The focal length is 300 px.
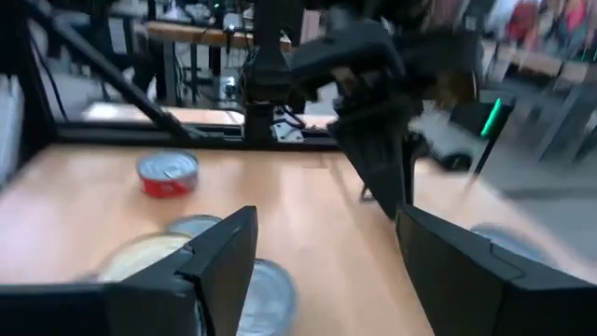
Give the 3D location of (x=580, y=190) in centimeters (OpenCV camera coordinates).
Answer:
(223.4, 19.2, 236.3)

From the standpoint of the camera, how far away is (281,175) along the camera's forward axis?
1.696 feet

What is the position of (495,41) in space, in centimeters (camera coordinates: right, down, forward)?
(214.8, -135.3, 324.2)

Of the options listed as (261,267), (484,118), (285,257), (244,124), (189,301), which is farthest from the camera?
(484,118)

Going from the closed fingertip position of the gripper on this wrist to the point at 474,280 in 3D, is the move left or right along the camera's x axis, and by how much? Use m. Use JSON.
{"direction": "right", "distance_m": 0.028}

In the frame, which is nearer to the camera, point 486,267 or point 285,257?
point 486,267

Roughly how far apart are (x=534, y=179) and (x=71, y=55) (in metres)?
3.021

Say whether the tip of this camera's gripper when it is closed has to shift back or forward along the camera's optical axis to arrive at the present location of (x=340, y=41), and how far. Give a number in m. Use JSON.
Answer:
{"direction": "forward", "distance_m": 0.069}

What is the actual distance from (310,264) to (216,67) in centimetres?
289.8

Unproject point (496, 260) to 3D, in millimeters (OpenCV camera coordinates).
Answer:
(43, 20, 64)

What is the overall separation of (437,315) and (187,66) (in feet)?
10.063

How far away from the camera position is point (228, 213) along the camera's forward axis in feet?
1.363

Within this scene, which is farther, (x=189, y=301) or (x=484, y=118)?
(x=484, y=118)

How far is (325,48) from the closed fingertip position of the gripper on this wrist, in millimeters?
116

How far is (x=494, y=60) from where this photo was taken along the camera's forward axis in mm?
3266

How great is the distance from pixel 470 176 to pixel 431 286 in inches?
20.07

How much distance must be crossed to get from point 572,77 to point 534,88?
33.3 cm

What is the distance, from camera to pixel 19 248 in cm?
32.3

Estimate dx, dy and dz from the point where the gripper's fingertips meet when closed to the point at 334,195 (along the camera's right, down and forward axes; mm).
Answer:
(49, 28, 375)

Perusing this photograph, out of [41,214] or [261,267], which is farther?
[41,214]

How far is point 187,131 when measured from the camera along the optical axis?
21.43 inches

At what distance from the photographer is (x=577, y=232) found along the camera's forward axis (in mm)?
1873

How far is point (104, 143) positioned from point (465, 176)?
2.075 ft

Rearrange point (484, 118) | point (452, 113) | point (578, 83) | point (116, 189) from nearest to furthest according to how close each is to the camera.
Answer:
point (116, 189) < point (578, 83) < point (484, 118) < point (452, 113)

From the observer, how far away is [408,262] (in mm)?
96

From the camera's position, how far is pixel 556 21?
286.0 cm

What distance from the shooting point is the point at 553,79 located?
269.8cm
